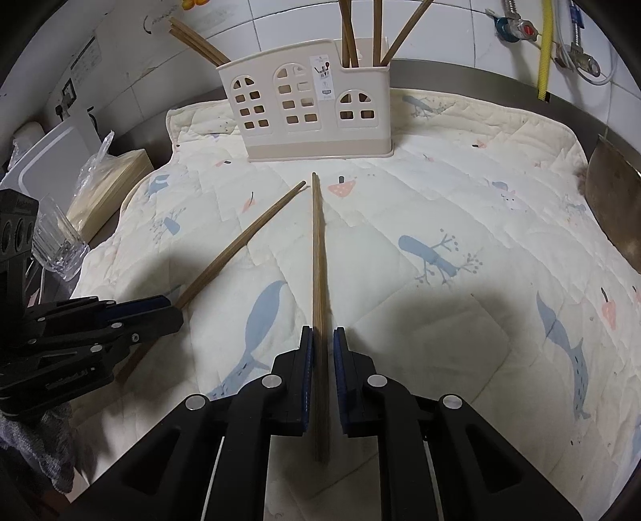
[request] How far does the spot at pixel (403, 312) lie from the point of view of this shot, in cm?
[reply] It's 13.2 cm away.
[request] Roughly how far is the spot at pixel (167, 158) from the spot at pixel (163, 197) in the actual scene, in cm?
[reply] My estimate is 23.9 cm.
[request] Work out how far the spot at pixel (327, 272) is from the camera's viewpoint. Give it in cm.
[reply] Looks like 16.0 cm.
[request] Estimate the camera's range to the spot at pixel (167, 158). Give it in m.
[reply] Depth: 0.430 m.
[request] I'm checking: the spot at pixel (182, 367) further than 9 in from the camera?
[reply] nope
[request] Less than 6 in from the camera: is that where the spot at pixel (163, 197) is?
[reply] nope
